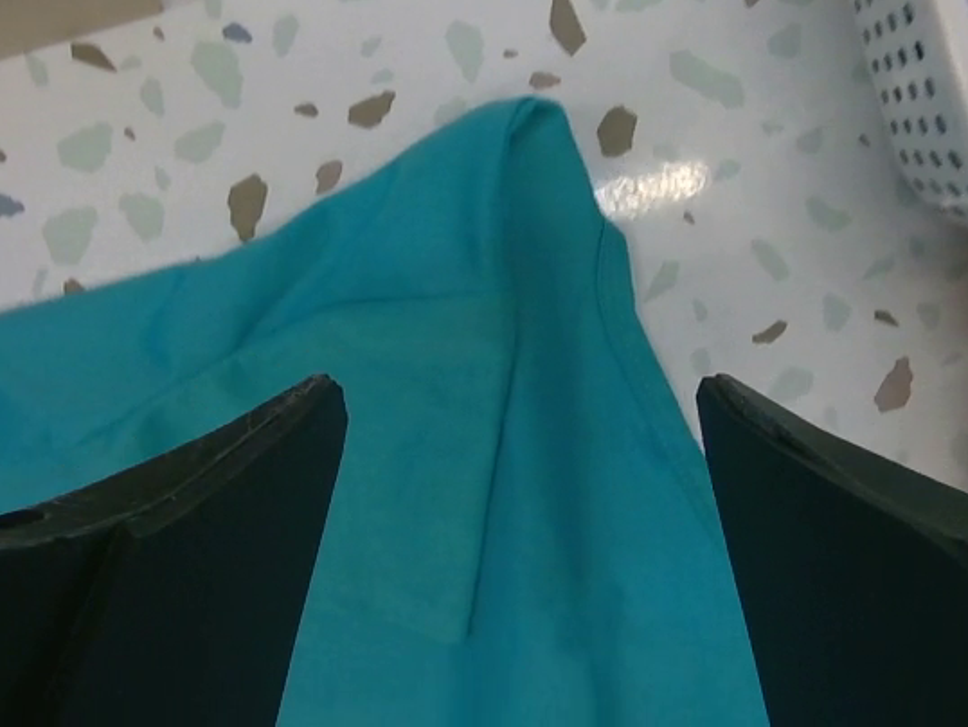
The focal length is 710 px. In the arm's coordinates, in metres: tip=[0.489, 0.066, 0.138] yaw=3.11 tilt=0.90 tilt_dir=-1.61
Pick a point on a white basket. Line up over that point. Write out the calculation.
White basket: pixel (949, 152)
Going straight down, the gripper lands at: (519, 363)
Offset right in the image ~ 0.130 m
Offset up in the image ~ 0.065 m
Image right, in the arm's axes = (cos(yaw), sin(yaw)) = (cos(3.11), sin(3.11)) = (-1.000, 0.032)
Image up, in the arm's axes = (-sin(yaw), cos(yaw)) = (-0.032, -1.000)
Move = offset right * image right + offset up * image up = 0.130 * (-1.000, 0.032) + 0.065 * (-0.032, -1.000) = (-0.132, -0.061) m
Target = tip + move = (0.489, 0.066) + (-0.132, -0.061) = (0.357, 0.005) m
Distance to move = sqrt((-0.132)**2 + (-0.061)**2) = 0.145 m
Lined up before the move (within 0.02 m)? 0.145 >= 0.02, so no
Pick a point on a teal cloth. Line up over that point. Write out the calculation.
Teal cloth: pixel (524, 569)
Going straight down, the gripper lands at: (519, 363)
Offset right in the image ~ 0.002 m
Offset up in the image ~ -0.080 m
Image right, in the arm's axes = (cos(yaw), sin(yaw)) = (cos(3.11), sin(3.11)) = (-1.000, 0.032)
Image up, in the arm's axes = (-sin(yaw), cos(yaw)) = (-0.032, -1.000)
Move = offset right * image right + offset up * image up = 0.002 * (-1.000, 0.032) + (-0.080) * (-0.032, -1.000) = (0.001, 0.080) m
Target = tip + move = (0.489, 0.066) + (0.001, 0.080) = (0.490, 0.146) m
Distance to move = sqrt(0.001**2 + 0.080**2) = 0.080 m
Lined up before the move (within 0.02 m)? 0.080 >= 0.02, so no
